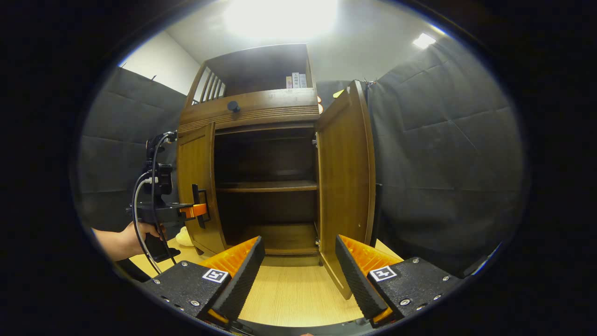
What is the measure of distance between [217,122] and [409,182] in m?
1.011

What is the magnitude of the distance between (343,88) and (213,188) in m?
1.476

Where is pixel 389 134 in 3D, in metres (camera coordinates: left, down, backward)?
(-0.631, -0.299, -0.891)

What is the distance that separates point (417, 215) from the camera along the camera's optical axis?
0.607 meters

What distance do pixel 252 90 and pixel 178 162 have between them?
0.757 m

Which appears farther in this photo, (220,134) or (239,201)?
(239,201)

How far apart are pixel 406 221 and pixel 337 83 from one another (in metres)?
1.483

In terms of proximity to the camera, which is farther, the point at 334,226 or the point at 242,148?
the point at 242,148

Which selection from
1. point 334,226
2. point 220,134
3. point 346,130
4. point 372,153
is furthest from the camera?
point 220,134

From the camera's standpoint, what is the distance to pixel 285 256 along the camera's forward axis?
0.609 m

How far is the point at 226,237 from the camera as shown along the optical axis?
61.2 cm

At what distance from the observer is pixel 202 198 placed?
1.190 ft

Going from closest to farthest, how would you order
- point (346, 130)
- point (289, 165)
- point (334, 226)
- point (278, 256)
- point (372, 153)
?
point (372, 153) < point (346, 130) < point (334, 226) < point (278, 256) < point (289, 165)

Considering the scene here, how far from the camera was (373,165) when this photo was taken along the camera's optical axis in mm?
184

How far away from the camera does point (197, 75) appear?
1.633 ft

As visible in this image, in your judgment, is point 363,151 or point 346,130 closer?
point 363,151

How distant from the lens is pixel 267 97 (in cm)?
47.8

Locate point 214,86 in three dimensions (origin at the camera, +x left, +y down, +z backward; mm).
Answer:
(545, -624, -702)

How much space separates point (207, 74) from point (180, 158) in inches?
28.10

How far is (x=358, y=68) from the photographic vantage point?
1179 millimetres

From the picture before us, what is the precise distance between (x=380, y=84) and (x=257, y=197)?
1.396m

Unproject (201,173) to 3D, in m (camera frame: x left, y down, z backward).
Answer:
(0.279, 0.007, -0.362)

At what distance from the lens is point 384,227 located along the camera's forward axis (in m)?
0.855
